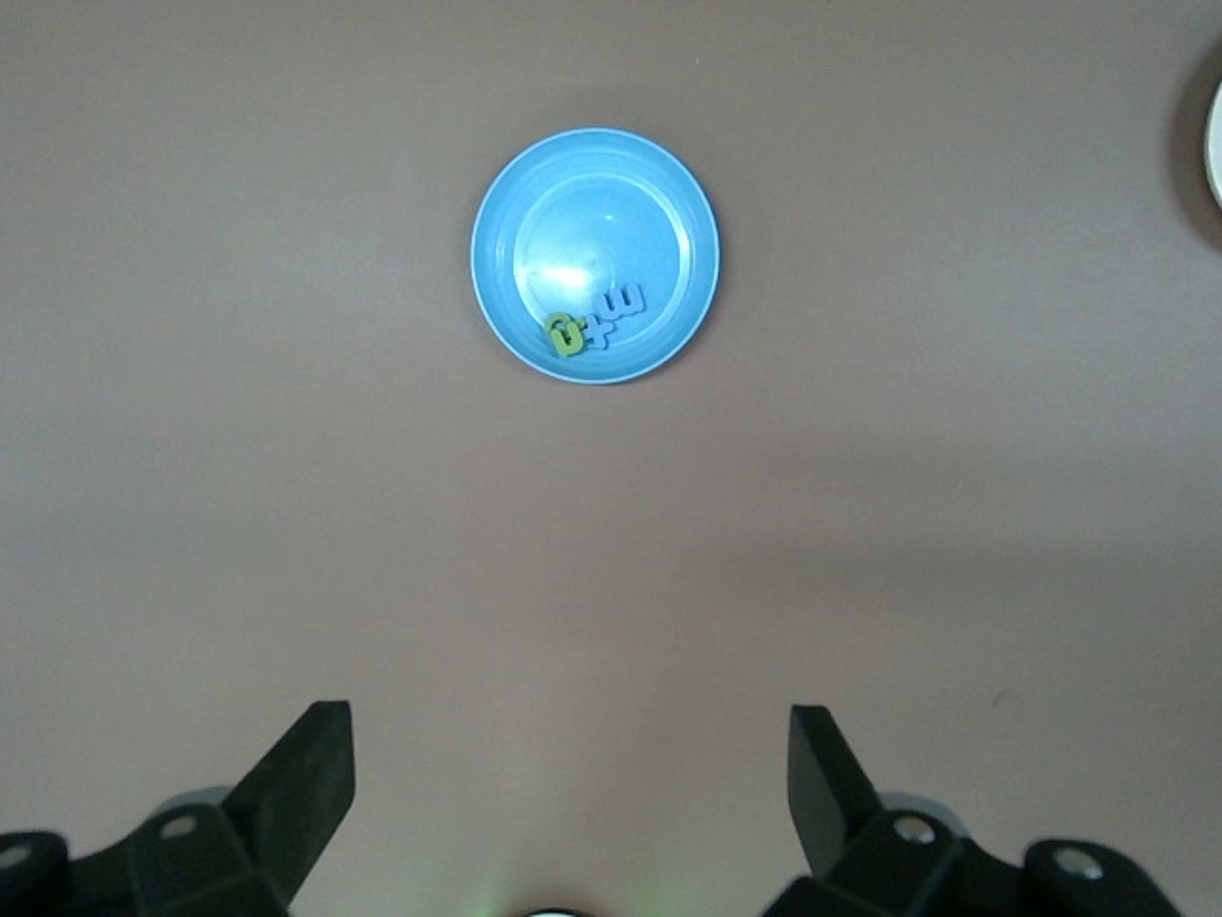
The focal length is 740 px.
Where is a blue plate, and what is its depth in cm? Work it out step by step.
Pixel: (596, 256)
Edges: (595, 128), (595, 383)
Span in the image = 383 - 128 = 255 px
Real span ~ 19.9 cm
Distance from the camera = focal length * real span / span in the image = 740 * 19.9 / 255 = 57.7 cm
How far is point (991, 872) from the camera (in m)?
0.103
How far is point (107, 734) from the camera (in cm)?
70.8
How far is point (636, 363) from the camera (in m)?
0.608
